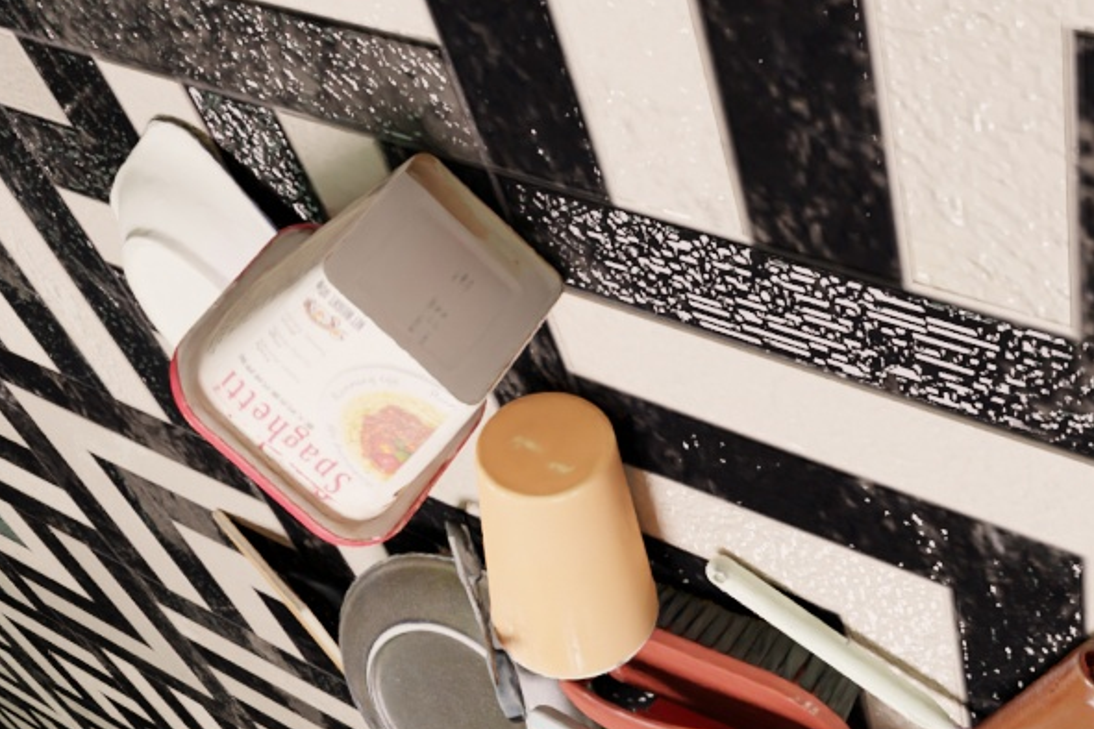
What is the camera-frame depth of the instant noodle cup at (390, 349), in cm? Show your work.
Edge pixels: (487, 205), (249, 478)
Actual size across the view: about 14.1 cm
Apparent size = sqrt((487 - 249)^2 + (478 - 205)^2) = 362 px
Focal length: about 1700 px
Depth = focal length * actual size / apparent size = 1700 * 14.1 / 362 = 66.2 cm
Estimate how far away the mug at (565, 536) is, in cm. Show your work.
Edge pixels: (546, 391), (583, 680)
Actual size across the view: about 12.7 cm
Apparent size = sqrt((583 - 546)^2 + (680 - 391)^2) = 291 px
Depth = focal length * actual size / apparent size = 1700 * 12.7 / 291 = 74.2 cm
